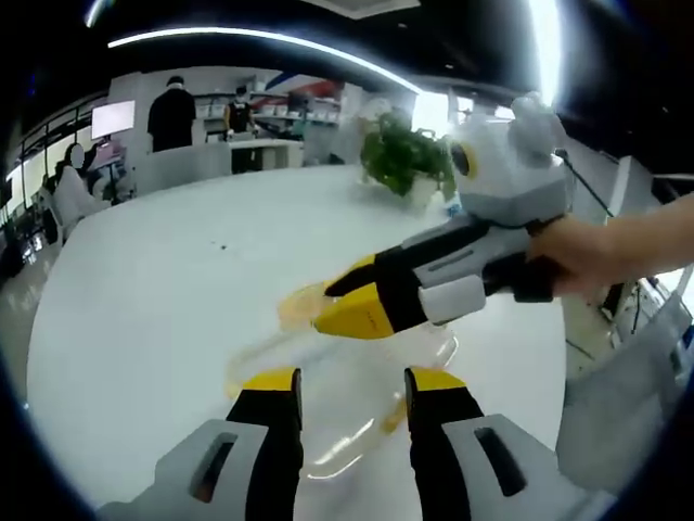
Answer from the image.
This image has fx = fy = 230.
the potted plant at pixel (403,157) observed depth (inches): 23.5
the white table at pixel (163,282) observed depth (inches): 10.2
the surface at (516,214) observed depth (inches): 3.7
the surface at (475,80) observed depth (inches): 126.5
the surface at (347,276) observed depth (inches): 7.1
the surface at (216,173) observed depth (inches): 31.0
